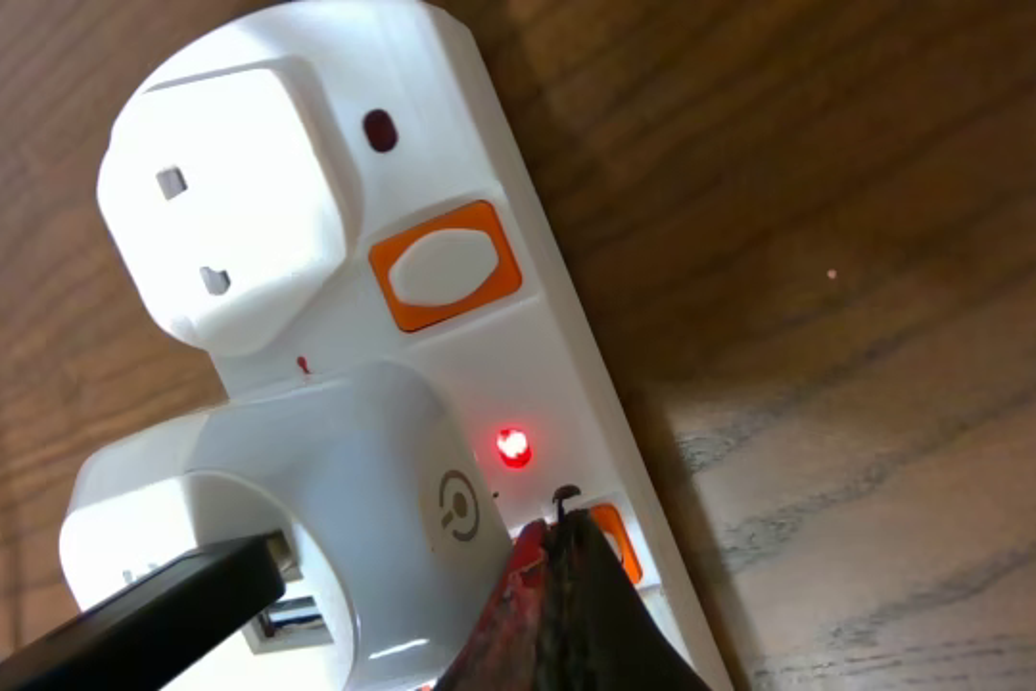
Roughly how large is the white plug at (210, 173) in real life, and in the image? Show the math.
Real size ≈ 4.4 cm
Edge pixels: (166, 85), (285, 324)
Size in the image = √((285 − 166)² + (324 − 85)²) = 267 px
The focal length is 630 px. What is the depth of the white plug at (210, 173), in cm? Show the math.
Distance = focal length × real size / size in the image = 630 × 4.4 / 267 = 10.4 cm
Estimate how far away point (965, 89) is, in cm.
9.1
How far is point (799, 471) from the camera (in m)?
0.112
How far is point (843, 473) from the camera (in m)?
0.110
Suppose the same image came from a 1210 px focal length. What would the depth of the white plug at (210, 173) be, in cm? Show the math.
Distance = focal length × real size / size in the image = 1210 × 4.4 / 267 = 19.9 cm
